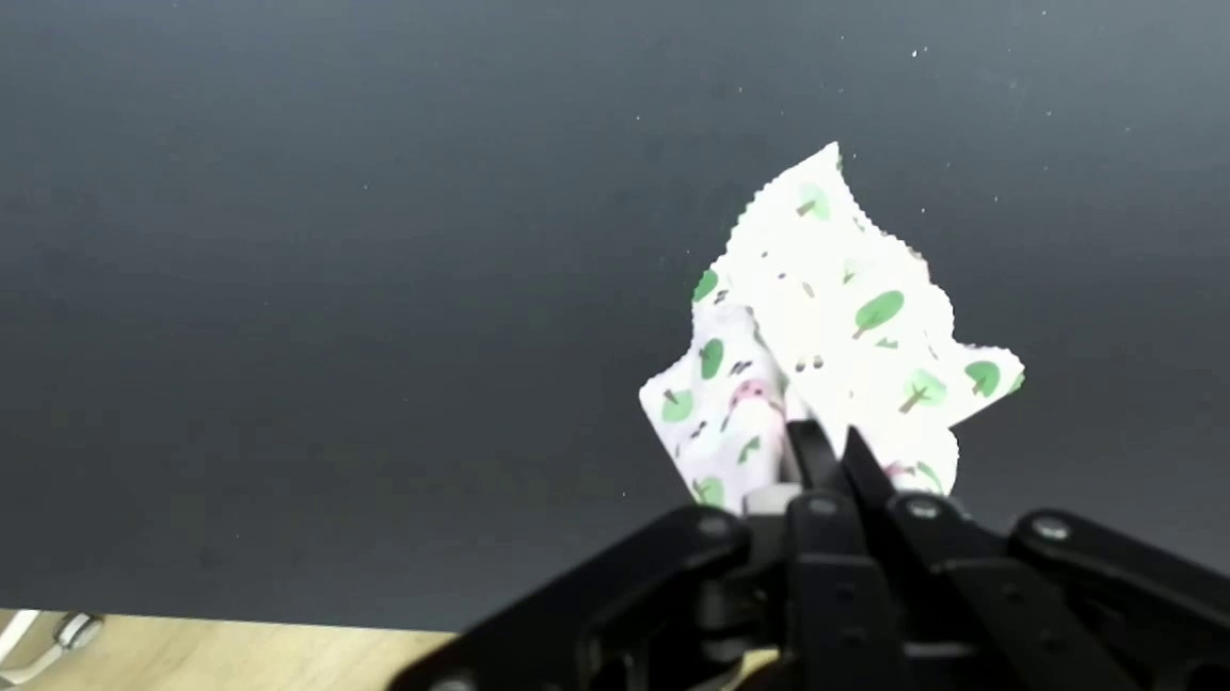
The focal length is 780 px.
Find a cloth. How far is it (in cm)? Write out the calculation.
Pixel: (827, 348)
Opposite edges: (688, 483), (929, 278)
Size in pixels = sqrt((929 - 688)^2 + (483 - 278)^2) = 316 px
Actual size: about 7.1 cm
Depth = focal length * actual size / size in pixels = 780 * 7.1 / 316 = 17.5 cm
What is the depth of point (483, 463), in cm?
56.6
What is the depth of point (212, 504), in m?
0.584
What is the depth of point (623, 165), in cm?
49.6
